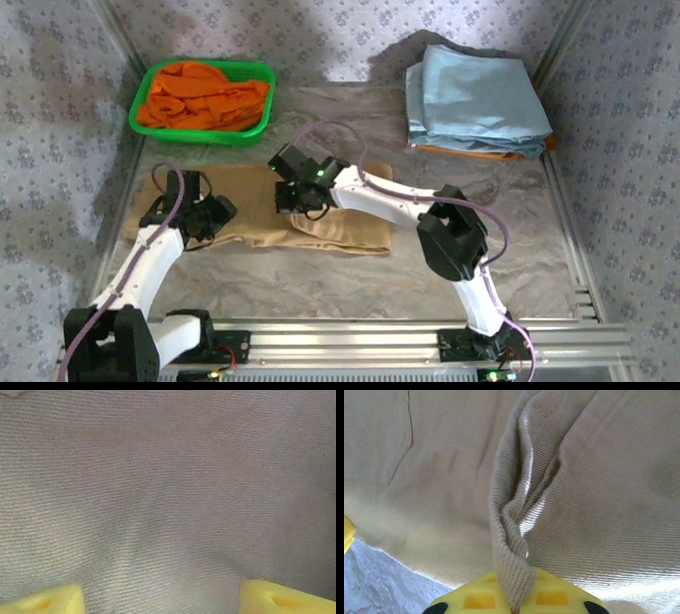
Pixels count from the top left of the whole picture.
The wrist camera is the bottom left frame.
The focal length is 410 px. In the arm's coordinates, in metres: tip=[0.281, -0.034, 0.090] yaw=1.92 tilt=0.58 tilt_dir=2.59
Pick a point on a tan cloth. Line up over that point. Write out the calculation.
Tan cloth: pixel (158, 406)
Going straight down, the gripper lands at: (80, 533)
Error right in the image ≈ 0.034 m
Error up in the image ≈ 0.045 m
Image right, in the arm's axes = (cos(yaw), sin(yaw)) = (cos(1.92), sin(1.92)) = (-0.342, 0.940)
Image up, in the arm's axes = (-sin(yaw), cos(yaw)) = (-0.940, -0.342)
Move = error right · image right + error up · image up = 0.034 · (-0.342, 0.940) + 0.045 · (-0.940, -0.342) = (-0.054, 0.017) m
Target = tip + move = (0.281, -0.034) + (-0.054, 0.017) = (0.227, -0.017) m
Length of the move = √((-0.054)² + 0.017²) = 0.057 m
Already lined up (within 0.02 m)? 0.057 ≥ 0.02, so no
